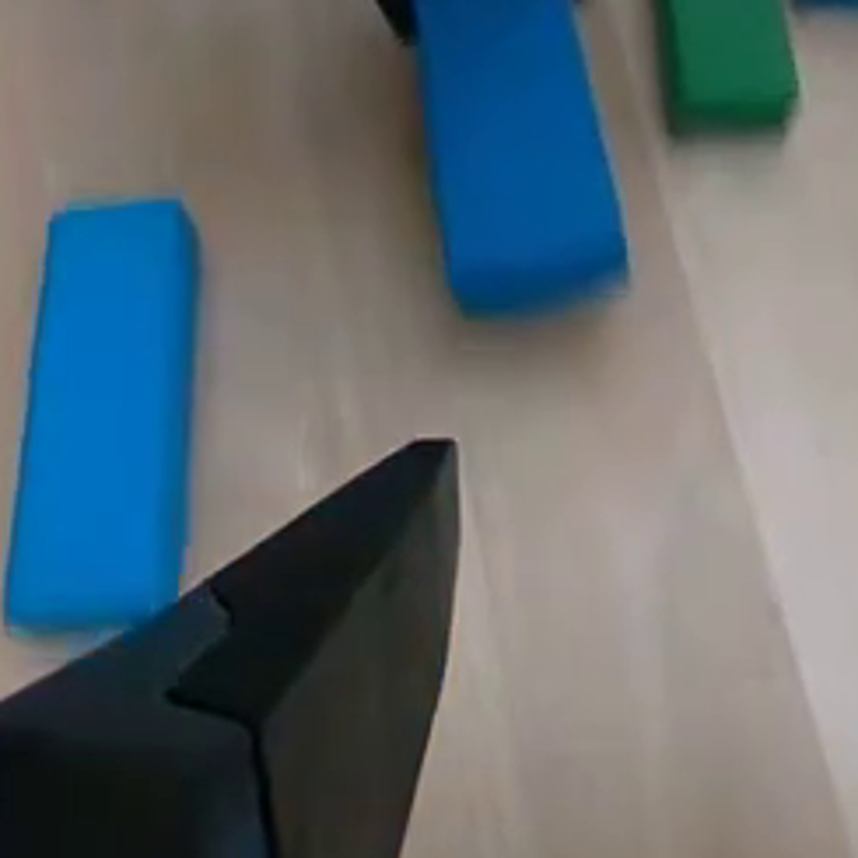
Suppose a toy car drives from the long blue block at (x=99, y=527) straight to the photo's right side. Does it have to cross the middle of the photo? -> Yes
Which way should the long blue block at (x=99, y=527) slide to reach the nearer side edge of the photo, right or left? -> Left
